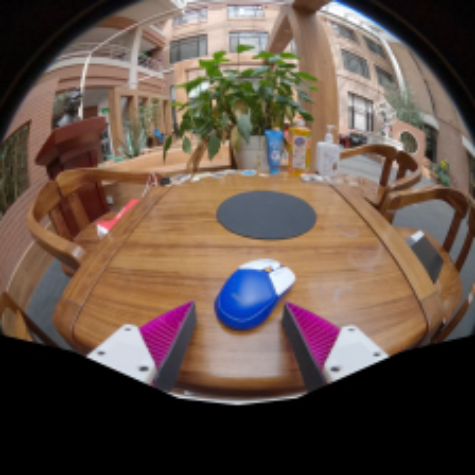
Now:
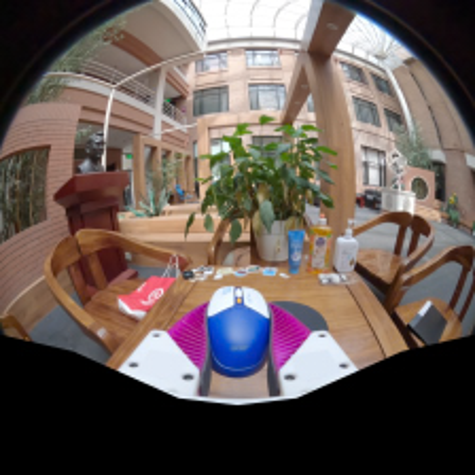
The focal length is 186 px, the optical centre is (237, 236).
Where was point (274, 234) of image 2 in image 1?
[253, 149]
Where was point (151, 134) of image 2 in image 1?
[127, 85]
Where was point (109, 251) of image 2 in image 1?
[90, 195]
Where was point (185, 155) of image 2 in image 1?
[162, 100]
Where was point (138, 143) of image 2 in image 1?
[114, 95]
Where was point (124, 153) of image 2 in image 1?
[100, 109]
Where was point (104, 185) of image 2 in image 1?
[82, 132]
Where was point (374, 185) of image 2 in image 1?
[360, 130]
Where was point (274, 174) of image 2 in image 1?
[252, 96]
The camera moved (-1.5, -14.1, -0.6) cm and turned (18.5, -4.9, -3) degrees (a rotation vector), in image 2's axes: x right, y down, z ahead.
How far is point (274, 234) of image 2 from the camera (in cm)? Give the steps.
Match in image 1: (253, 149)
Lens distortion: too large to triangulate
Depth ≈ 105.1 cm
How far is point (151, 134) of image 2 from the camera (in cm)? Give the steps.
Match in image 1: (127, 85)
Lens distortion: too large to triangulate
Depth ≈ 519.7 cm
